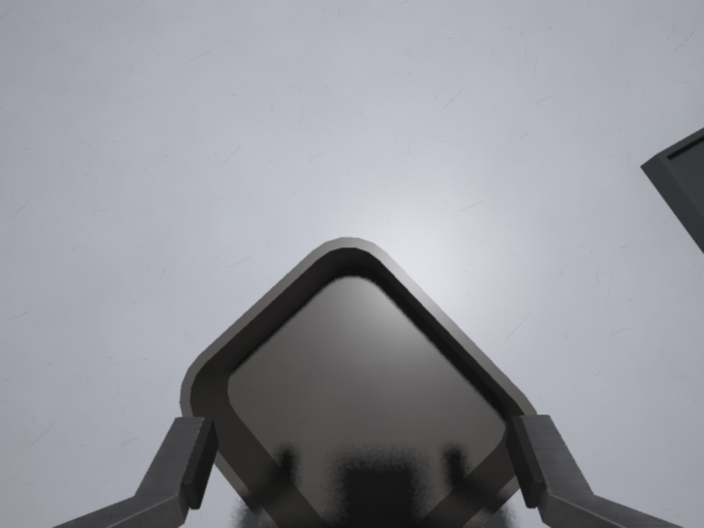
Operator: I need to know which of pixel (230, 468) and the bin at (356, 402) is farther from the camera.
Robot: The bin at (356, 402)
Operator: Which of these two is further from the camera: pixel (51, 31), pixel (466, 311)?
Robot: Pixel (51, 31)
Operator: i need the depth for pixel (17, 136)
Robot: 36.3 cm
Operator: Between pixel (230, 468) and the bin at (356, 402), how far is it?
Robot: 8.7 cm
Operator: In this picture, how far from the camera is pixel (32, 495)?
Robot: 31.8 cm
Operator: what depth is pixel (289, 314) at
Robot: 31.8 cm
